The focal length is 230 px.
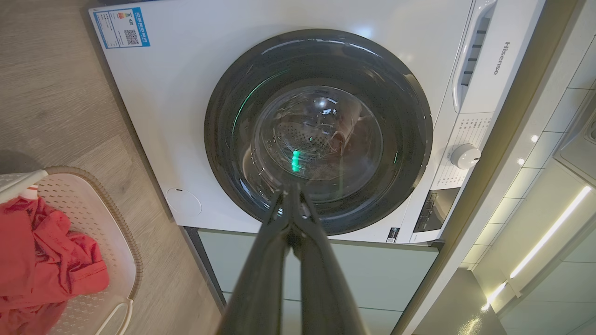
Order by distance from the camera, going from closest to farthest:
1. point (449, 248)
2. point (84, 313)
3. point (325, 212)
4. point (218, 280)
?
point (84, 313) < point (325, 212) < point (449, 248) < point (218, 280)

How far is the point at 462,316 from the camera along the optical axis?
4.033 ft

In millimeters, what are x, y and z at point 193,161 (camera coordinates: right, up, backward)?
(-264, -1, -577)

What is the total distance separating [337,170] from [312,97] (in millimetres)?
189

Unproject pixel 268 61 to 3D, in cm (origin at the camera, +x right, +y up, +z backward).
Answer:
(-4.9, 17.5, -40.0)

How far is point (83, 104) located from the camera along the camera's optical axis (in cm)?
45.4

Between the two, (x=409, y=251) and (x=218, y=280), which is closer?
(x=409, y=251)

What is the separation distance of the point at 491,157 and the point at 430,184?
0.141 meters

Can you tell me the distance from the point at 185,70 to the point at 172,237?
583 mm

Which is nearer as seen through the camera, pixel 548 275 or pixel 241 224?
pixel 241 224

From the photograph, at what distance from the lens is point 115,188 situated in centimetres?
54.1

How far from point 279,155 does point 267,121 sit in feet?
0.301

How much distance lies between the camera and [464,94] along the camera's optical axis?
0.407 m

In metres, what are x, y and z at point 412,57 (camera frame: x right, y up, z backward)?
(0.198, 0.177, -0.385)

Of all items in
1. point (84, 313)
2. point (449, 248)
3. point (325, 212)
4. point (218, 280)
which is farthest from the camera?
point (218, 280)

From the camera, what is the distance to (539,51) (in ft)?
1.153

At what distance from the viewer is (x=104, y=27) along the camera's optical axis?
43.4 centimetres

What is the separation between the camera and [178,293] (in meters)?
0.813

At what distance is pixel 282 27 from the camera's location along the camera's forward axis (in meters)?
0.387

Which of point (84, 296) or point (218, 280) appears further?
point (218, 280)

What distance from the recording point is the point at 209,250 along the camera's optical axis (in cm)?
82.0

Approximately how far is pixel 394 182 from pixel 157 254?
0.718 meters

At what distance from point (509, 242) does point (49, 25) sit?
1910mm
